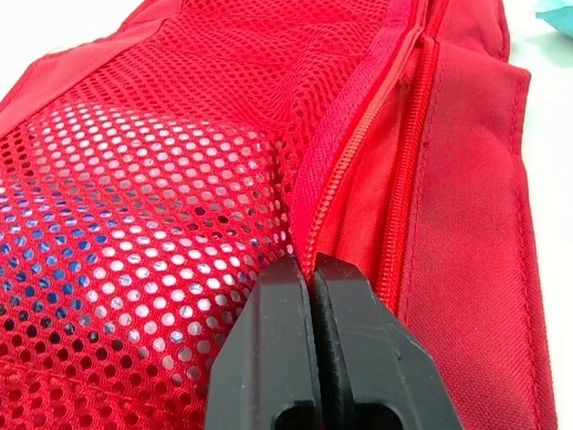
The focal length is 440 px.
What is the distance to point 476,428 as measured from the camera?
0.09 metres

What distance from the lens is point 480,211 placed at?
0.403 ft

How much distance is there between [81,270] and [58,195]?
27 millimetres

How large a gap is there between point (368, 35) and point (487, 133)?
0.05 metres

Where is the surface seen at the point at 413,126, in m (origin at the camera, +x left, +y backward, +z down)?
(-0.038, -0.134, -0.027)

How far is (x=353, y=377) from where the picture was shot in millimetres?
59

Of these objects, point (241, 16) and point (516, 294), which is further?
point (241, 16)

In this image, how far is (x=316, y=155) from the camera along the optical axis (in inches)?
4.40

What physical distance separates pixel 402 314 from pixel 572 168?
0.09 meters

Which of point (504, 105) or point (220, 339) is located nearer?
point (220, 339)

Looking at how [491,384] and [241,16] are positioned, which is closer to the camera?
[491,384]

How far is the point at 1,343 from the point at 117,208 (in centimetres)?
3.8

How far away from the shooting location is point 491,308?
4.10 inches

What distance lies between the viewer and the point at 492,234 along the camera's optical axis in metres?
0.12

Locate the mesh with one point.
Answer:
(106, 259)

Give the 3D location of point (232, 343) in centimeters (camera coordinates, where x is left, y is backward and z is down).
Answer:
(0.8, -6.5, 1.9)

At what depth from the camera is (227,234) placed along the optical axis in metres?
0.10

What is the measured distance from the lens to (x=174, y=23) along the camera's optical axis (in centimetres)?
17.1
